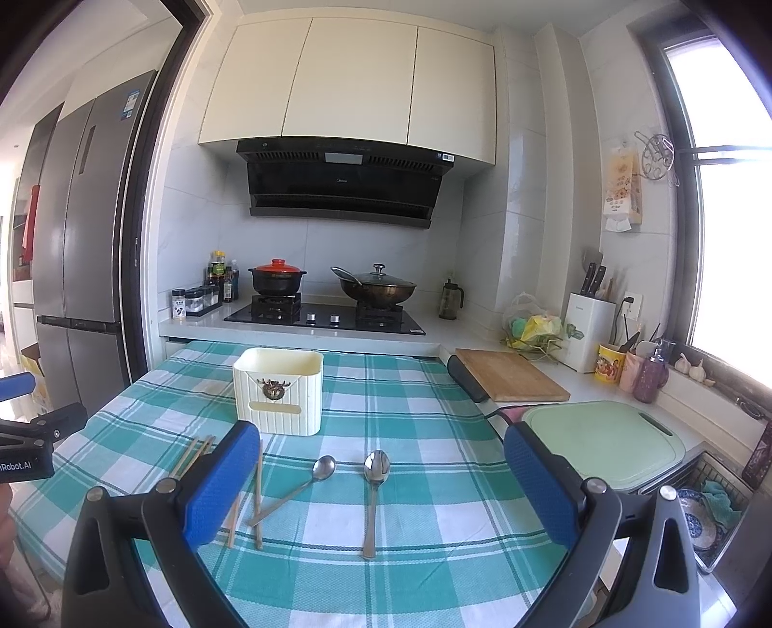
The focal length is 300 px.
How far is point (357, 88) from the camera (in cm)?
89.5
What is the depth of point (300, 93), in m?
0.88
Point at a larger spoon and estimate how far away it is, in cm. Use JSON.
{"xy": [376, 463], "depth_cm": 43.7}
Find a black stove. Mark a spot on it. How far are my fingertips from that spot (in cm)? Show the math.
Where the fingertips would meet: at (383, 416), depth ≈ 12.9 cm
Black stove: at (271, 310), depth ≈ 113.3 cm
Ahead = object depth − fingertip depth = 113.3 − 12.9 = 100.4 cm
Right of the fingertips ≈ -43.7 cm
Down from the fingertips ≈ -13.0 cm
Straight-line distance = √(ahead² + right² + down²) = √(100.4² + (-43.7)² + (-13.0)²) = 110.3 cm
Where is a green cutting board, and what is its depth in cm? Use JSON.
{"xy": [612, 441], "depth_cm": 41.1}
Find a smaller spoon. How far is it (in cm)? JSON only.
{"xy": [323, 469], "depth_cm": 41.6}
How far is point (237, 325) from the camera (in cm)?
95.6
